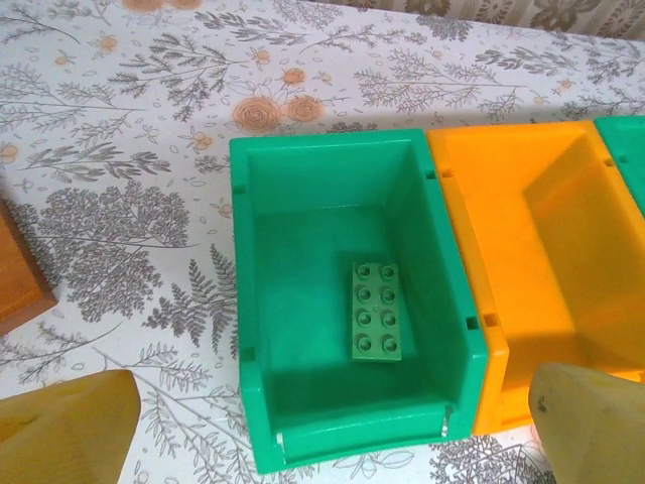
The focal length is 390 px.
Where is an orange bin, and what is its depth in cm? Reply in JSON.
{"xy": [547, 219], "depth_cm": 30.4}
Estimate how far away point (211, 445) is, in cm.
23.5
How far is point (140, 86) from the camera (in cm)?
33.9
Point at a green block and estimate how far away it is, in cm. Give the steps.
Position in the image: (375, 281)
Edge pixels: (376, 263), (376, 360)
Size in the image = 360 − 263 = 97 px
Actual size ≈ 6.3 cm
Distance from the camera = focal length × actual size / size in the image = 390 × 6.3 / 97 = 25.3 cm
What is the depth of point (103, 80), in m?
0.338
